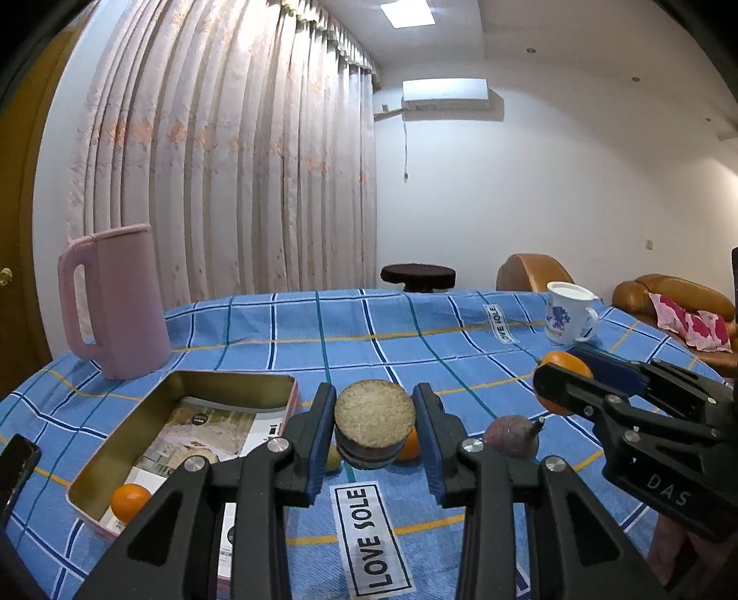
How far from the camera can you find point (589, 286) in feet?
7.068

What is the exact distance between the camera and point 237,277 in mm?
1240

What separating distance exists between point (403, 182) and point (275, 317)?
2471mm

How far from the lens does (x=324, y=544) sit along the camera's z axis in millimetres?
136

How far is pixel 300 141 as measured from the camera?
1.441 metres

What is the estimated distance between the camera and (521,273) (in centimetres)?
143.7

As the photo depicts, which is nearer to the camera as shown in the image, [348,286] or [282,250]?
[282,250]

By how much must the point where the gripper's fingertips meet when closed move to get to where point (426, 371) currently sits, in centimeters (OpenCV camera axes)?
(7.1, 3.4, 22.6)

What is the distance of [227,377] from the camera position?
25.6cm

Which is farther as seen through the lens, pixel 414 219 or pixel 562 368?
pixel 414 219

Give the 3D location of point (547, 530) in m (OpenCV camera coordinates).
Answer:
(0.044, 0.053, 0.045)

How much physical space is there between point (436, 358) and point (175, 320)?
0.455 meters

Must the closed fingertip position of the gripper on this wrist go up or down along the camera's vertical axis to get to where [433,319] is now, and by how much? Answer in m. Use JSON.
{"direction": "up", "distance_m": 0.032}

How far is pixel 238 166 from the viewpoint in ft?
3.628

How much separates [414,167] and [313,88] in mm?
1284

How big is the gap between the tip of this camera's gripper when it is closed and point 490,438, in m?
0.124

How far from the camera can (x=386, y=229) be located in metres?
2.682

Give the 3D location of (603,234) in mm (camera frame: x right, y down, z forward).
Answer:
(2238, -808, 1967)

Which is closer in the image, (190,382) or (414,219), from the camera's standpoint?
(190,382)

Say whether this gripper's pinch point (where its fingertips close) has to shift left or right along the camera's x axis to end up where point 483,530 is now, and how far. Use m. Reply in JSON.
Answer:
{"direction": "right", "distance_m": 0.025}

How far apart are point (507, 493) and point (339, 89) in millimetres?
2521

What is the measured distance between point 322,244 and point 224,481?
75.09 inches

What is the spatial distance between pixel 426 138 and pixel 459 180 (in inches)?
20.76

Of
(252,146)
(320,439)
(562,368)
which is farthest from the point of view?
(252,146)

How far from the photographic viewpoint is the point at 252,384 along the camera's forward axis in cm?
25.8

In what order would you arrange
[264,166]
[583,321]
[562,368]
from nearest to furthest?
[562,368] → [583,321] → [264,166]

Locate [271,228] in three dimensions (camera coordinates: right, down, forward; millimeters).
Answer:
(-521, -467, 1371)
